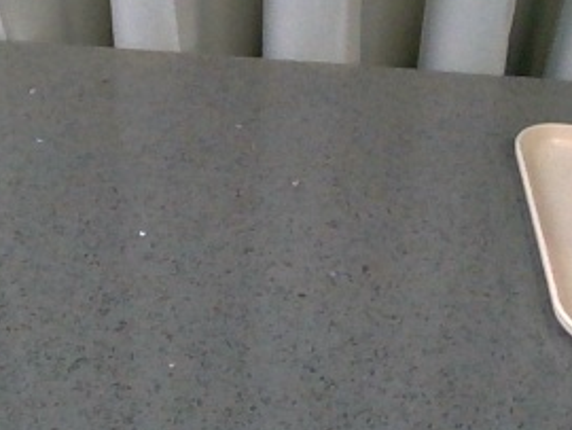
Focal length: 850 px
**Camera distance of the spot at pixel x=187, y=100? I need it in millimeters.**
642 millimeters

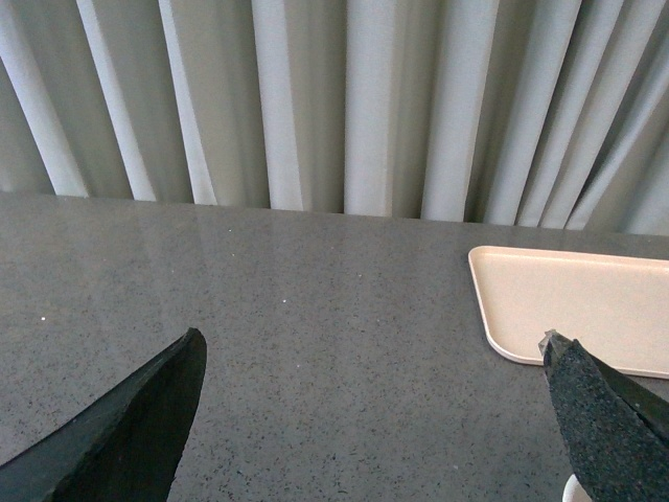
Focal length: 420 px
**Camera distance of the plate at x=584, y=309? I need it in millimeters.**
492 millimeters

